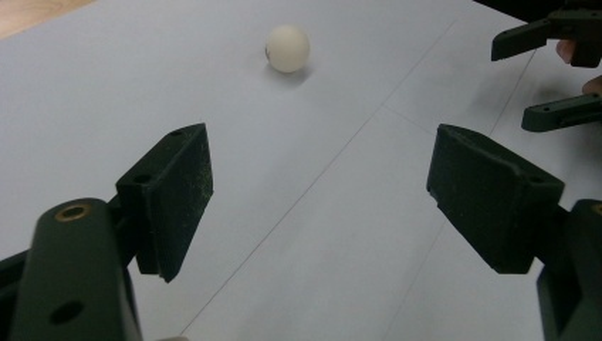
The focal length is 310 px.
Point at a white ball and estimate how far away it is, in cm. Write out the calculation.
Location: (287, 46)
Edge pixels: (287, 26), (287, 71)
Size in pixels = 71 − 26 = 45 px
Physical size ≈ 3.7 cm
Distance from the camera = focal length × physical size ÷ size in pixels = 310 × 3.7 ÷ 45 = 25.5 cm
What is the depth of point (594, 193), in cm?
25.1
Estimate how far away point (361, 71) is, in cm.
30.0
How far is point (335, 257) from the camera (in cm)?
20.0
